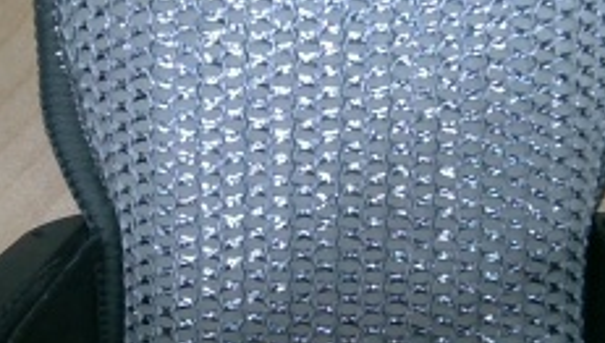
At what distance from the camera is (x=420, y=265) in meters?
0.08

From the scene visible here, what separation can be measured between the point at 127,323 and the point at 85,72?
0.04m

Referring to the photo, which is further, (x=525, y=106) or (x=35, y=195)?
(x=35, y=195)

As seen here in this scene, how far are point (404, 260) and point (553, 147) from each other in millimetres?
27

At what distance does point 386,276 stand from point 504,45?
36 millimetres

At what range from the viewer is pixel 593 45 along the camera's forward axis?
0.273 ft

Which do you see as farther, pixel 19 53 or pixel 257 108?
pixel 19 53

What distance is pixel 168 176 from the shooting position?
8.0 centimetres

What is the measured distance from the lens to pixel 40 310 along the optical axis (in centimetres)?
6.7

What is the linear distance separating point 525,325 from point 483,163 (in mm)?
25

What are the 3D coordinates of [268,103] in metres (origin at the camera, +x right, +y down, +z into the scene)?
(-0.005, -0.009, 0.080)

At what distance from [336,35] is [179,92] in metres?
0.02

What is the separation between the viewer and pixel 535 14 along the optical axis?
82 mm

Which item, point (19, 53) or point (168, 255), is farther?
point (19, 53)

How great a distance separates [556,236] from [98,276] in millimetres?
67

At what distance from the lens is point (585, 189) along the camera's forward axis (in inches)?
3.32

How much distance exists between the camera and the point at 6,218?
0.11m

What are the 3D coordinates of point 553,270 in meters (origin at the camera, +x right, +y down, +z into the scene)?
(0.037, 0.015, 0.084)

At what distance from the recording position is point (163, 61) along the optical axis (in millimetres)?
80

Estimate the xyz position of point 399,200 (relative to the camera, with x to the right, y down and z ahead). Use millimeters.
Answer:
(14, 4, 82)

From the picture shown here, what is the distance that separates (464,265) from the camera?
3.23 inches
